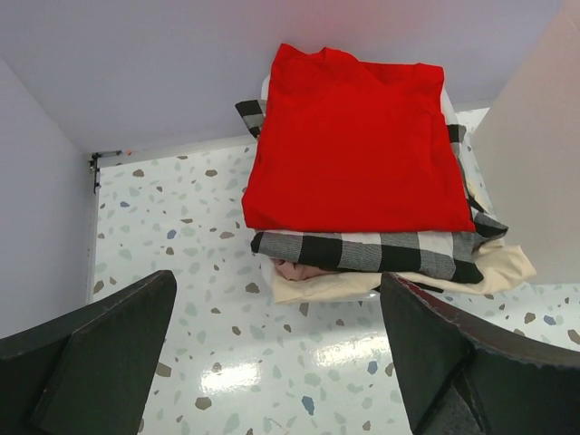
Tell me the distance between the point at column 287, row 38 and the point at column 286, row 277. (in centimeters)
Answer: Roughly 33.0 centimeters
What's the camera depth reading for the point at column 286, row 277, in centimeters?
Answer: Roughly 36.8 centimeters
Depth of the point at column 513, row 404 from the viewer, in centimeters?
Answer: Roughly 6.0 centimeters
